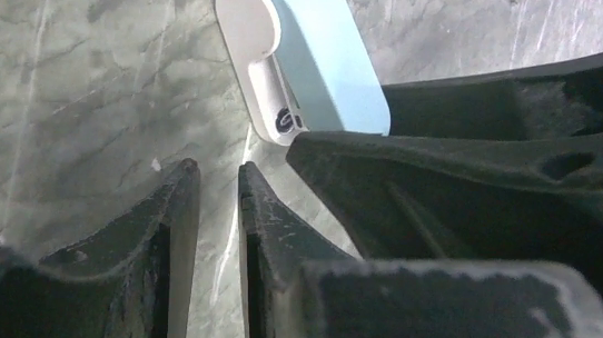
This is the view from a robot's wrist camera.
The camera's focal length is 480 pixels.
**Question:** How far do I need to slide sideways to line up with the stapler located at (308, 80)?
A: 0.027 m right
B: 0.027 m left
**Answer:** A

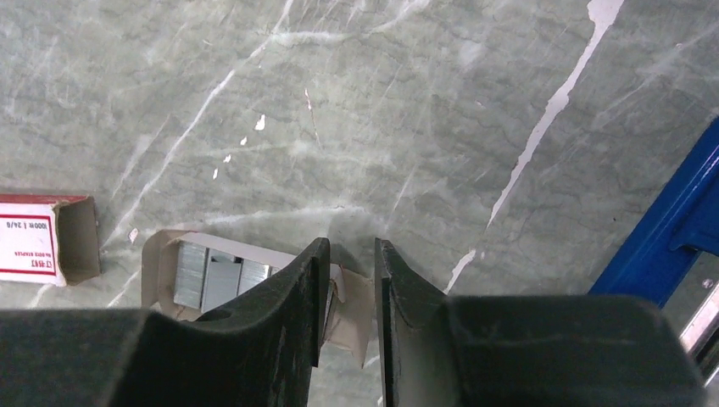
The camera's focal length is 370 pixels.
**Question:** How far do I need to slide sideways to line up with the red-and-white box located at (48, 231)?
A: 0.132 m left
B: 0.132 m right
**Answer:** A

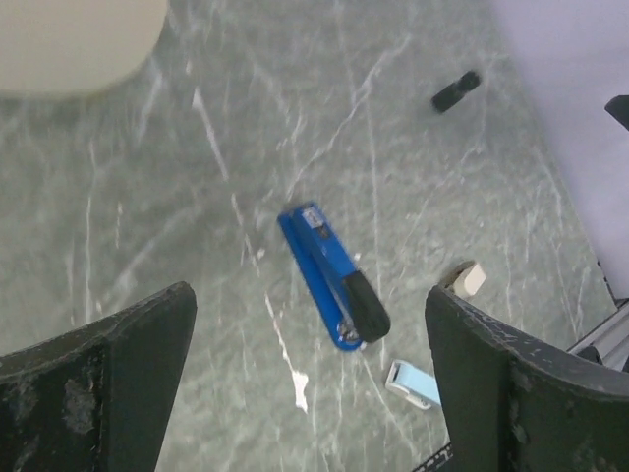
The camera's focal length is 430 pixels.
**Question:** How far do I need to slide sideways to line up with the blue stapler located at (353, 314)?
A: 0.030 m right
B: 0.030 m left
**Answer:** A

